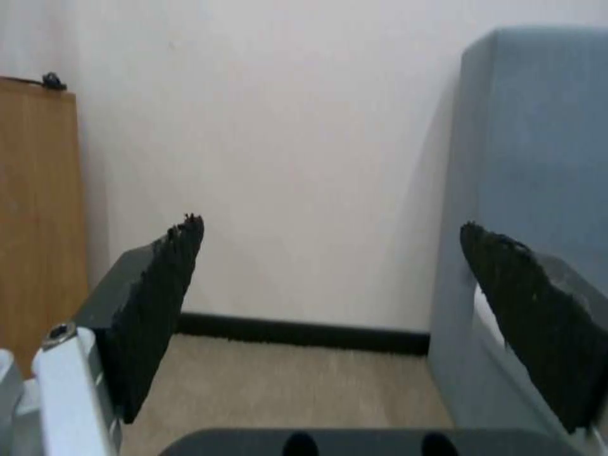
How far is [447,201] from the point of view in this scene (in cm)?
71.1

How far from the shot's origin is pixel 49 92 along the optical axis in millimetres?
578

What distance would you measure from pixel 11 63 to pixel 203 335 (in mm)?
662

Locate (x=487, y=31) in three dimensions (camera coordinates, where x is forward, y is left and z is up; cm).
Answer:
(68.2, -40.8, 33.3)

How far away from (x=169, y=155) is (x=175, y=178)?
43 mm

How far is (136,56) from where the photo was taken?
71.1 cm

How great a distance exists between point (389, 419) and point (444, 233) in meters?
0.338

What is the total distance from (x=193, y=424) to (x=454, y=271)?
0.573m

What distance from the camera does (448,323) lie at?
2.185 ft

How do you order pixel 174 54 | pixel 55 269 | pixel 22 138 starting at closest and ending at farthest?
pixel 22 138 → pixel 55 269 → pixel 174 54

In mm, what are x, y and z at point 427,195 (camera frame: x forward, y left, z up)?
(745, -297, 62)

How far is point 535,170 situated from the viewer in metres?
0.553

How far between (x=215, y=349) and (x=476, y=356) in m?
0.577

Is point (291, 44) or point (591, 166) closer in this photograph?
point (591, 166)

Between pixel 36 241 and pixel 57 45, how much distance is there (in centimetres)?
37.6

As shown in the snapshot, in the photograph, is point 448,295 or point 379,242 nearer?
point 448,295

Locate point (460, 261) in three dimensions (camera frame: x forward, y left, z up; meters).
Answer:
(0.628, -0.318, -0.050)

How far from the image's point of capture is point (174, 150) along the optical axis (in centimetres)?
74.2

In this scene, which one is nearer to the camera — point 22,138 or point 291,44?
point 22,138

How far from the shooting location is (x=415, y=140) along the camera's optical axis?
2.381ft

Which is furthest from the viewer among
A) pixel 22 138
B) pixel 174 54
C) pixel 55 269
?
pixel 174 54

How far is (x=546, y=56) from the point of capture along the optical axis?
0.544 metres

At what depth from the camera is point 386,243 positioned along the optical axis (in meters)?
0.768
